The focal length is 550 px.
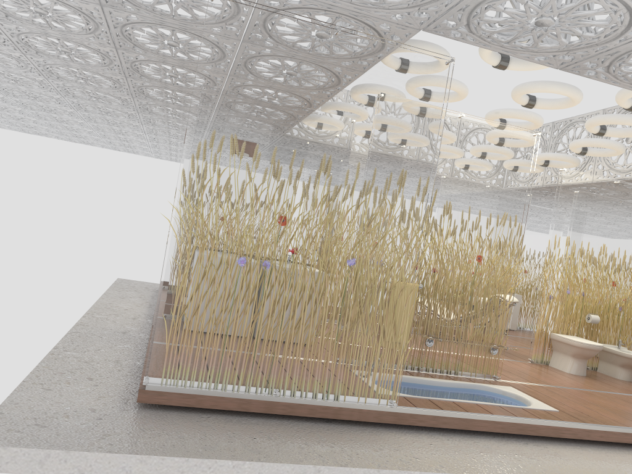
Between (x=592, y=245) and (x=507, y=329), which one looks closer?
(x=507, y=329)

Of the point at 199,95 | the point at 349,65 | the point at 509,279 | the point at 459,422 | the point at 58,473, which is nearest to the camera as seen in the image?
the point at 58,473

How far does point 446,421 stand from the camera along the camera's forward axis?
4126mm

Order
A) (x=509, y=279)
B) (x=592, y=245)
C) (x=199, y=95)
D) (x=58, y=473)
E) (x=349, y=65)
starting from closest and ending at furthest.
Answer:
(x=58, y=473) → (x=199, y=95) → (x=349, y=65) → (x=509, y=279) → (x=592, y=245)

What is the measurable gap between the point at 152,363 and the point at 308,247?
1.28 metres

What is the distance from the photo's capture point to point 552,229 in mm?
7274

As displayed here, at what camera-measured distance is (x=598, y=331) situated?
7426mm

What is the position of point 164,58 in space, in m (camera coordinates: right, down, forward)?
(-1.65, -1.94, 5.95)

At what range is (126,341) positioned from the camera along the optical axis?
5350 mm

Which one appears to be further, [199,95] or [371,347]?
[371,347]

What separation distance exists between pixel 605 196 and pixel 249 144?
573 centimetres

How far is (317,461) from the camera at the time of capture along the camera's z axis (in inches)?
126

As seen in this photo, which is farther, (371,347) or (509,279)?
(509,279)

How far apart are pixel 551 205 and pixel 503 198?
24.8 ft

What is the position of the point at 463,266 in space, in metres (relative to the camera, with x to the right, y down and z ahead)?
(1.48, 0.30, 5.49)

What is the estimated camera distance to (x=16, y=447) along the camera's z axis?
9.05 ft

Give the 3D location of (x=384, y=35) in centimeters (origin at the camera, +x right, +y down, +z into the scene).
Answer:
(54, -158, 430)

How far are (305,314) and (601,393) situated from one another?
13.0ft

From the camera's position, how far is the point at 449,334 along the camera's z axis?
548 centimetres

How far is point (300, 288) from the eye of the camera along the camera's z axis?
12.4 feet

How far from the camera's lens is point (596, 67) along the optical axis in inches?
167

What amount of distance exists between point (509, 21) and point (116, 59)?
14.8ft

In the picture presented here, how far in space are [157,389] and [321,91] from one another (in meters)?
2.28
